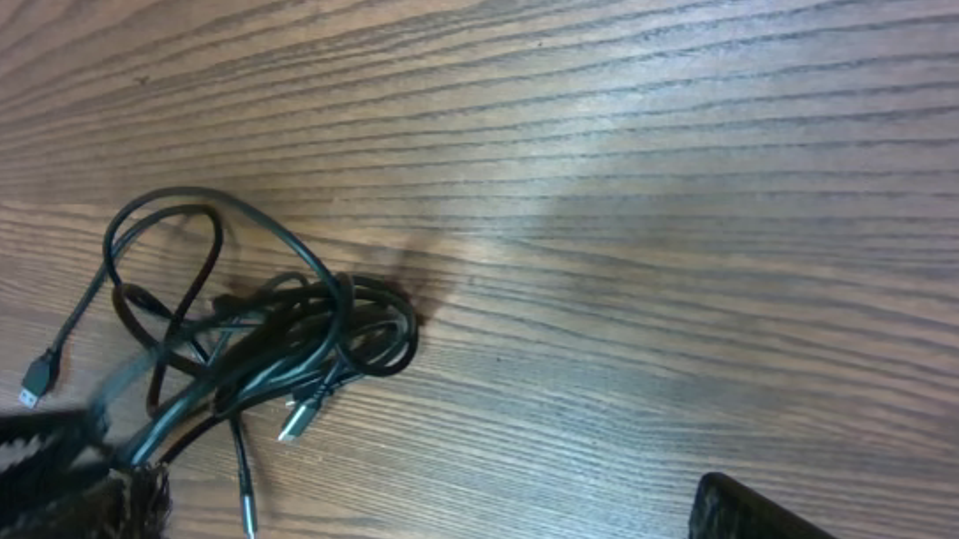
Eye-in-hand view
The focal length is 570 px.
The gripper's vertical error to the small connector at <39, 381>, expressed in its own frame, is 14.9 cm down.
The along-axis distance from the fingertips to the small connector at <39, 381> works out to 25.6 cm.
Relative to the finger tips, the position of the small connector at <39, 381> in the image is higher.
